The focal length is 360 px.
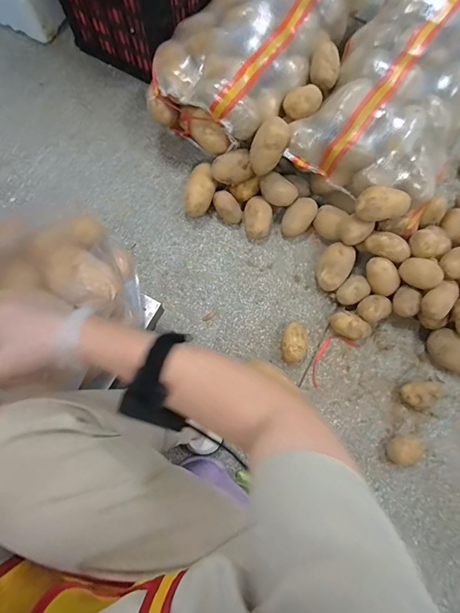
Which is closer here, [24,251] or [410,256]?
[24,251]

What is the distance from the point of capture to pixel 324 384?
779 millimetres

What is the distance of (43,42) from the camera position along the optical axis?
1006mm

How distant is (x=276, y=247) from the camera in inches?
33.88

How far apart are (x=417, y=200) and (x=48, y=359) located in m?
0.753

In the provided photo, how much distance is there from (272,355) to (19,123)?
0.893m

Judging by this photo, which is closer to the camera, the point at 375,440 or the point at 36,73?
the point at 375,440

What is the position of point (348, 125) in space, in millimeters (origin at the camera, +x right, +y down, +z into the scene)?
(239, -366, 729)

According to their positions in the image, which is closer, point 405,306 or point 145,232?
point 405,306

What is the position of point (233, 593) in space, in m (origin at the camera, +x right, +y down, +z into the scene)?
(0.002, 0.143, 0.180)

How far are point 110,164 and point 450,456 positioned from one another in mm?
1038

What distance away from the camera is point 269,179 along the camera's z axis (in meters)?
0.810

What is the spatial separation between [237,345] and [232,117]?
0.477 m

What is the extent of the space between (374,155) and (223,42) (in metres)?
0.389

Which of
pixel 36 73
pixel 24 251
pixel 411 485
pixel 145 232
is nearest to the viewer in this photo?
pixel 24 251

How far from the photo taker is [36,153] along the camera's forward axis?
93.4cm

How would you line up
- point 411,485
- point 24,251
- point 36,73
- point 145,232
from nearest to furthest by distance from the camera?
1. point 24,251
2. point 411,485
3. point 145,232
4. point 36,73

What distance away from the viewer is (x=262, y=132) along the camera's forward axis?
2.443 feet

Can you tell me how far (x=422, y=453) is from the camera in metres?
0.739

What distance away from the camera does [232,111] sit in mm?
736

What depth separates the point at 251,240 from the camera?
2.821ft

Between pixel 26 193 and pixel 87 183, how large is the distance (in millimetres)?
153

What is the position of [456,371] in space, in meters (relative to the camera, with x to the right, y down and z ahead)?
(0.485, 0.139, 0.773)
